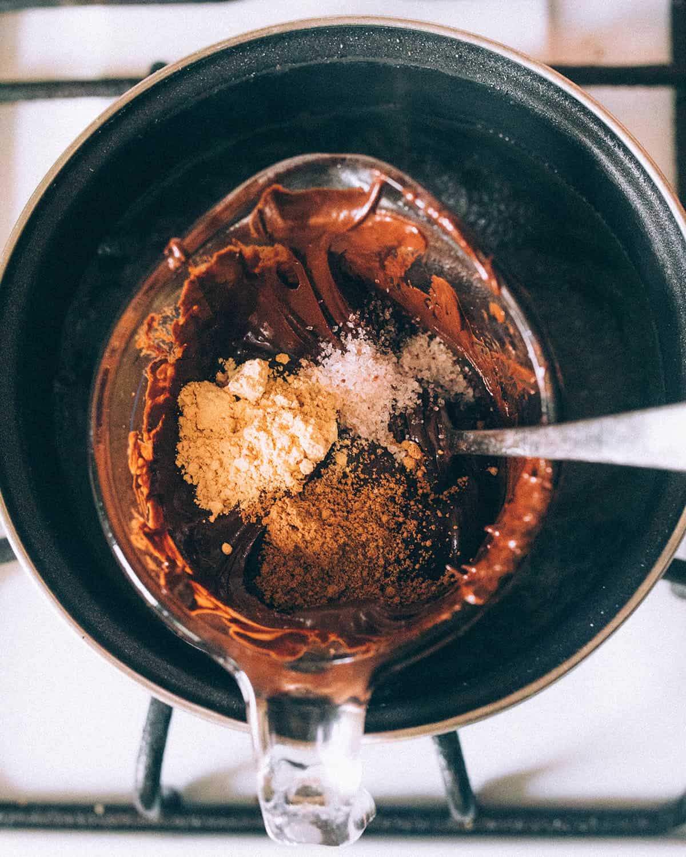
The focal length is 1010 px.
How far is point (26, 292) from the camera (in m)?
0.273
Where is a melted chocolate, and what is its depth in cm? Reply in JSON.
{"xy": [294, 320], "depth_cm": 27.3}
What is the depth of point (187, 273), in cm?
25.6
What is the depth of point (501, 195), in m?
0.285
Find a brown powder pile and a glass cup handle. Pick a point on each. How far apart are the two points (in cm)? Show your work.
Brown powder pile: at (350, 541), depth ≈ 26.2 cm
Glass cup handle: at (310, 768), depth ≈ 24.0 cm
Difference across the image ≈ 5.2 cm
Depth difference = 26.2 − 24.0 = 2.2 cm
Distance = √(difference across the image² + depth difference²) = √(5.2² + 2.2²) = 5.6 cm
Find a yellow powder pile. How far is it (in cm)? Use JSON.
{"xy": [252, 435], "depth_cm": 25.3}
